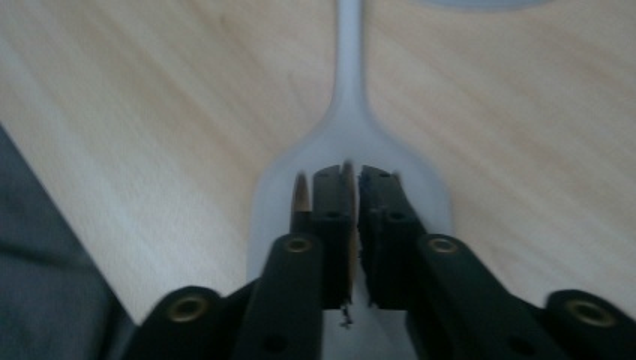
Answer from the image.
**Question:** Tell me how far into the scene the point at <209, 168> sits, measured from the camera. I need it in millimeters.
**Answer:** About 155 millimeters.

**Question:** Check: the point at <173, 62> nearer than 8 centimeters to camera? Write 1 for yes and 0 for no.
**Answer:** 0

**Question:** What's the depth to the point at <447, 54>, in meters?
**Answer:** The depth is 0.175 meters.

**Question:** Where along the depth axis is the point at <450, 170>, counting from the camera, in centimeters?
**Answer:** About 15.2 centimeters.

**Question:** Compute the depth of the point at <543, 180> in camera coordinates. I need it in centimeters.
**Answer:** 14.9 centimeters from the camera.

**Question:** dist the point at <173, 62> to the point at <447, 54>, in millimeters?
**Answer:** 149 millimeters

